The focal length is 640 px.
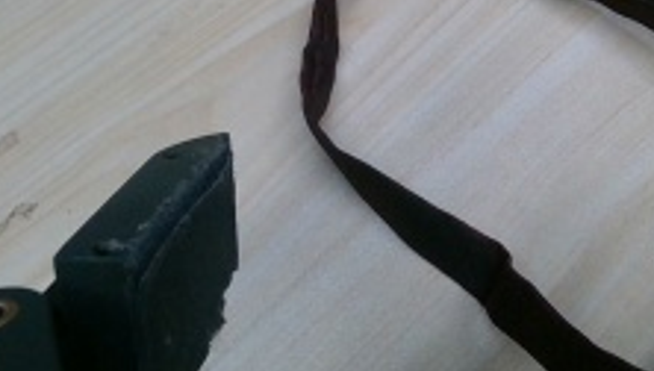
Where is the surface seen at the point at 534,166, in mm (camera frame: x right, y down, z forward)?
(54, -5, 163)

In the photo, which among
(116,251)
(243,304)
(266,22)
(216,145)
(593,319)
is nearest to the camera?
(116,251)

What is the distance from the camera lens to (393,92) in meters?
0.181

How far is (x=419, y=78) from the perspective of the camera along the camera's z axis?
181 mm

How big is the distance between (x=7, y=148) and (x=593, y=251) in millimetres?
171

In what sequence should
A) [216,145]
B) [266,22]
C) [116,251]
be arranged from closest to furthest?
[116,251]
[216,145]
[266,22]

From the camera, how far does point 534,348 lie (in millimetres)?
145

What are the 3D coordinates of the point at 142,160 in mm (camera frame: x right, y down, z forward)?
(-52, -8, 190)

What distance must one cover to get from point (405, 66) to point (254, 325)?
0.271 ft

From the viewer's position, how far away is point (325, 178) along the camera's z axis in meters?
0.175

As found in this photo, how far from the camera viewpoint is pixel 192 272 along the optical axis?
0.281 feet

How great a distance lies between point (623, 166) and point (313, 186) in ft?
0.267

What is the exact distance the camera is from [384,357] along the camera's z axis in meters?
0.152

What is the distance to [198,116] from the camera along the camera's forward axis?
0.631 feet

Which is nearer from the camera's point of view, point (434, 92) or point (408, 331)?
point (408, 331)

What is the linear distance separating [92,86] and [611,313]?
0.536 ft

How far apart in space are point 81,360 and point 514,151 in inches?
4.82

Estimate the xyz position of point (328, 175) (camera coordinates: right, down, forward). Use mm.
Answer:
(1, -3, 175)

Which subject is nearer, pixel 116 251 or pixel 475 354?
pixel 116 251

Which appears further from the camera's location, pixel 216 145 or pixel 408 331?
pixel 408 331

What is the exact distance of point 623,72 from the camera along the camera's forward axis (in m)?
0.168

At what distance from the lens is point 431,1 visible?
0.629 feet
